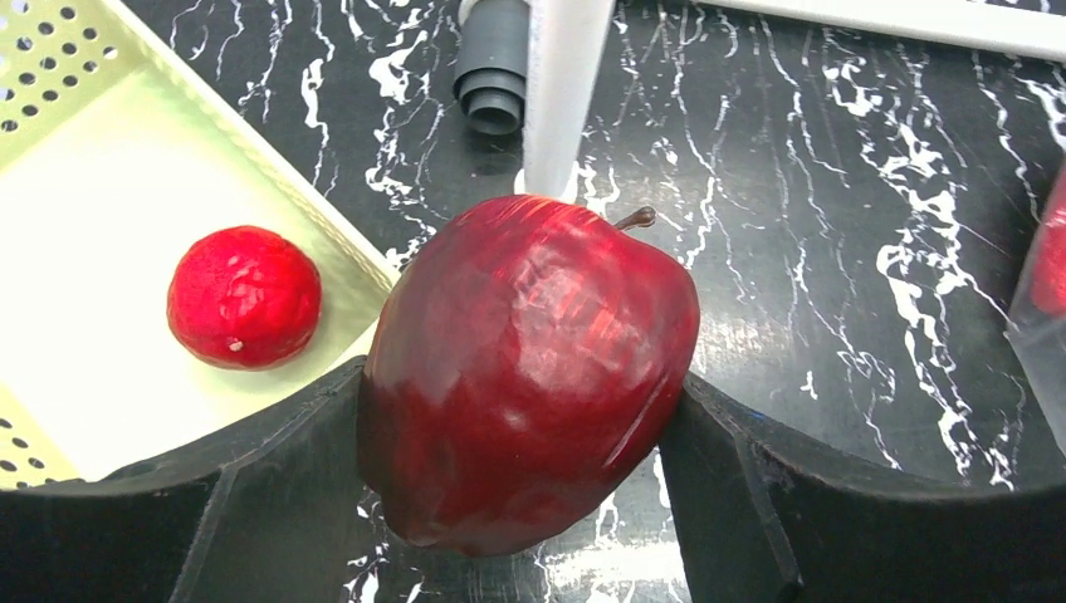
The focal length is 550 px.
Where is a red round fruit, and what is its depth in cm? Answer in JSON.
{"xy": [243, 297], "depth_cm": 25.1}
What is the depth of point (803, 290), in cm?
33.0
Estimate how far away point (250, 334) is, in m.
0.255
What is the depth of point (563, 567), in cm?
29.3
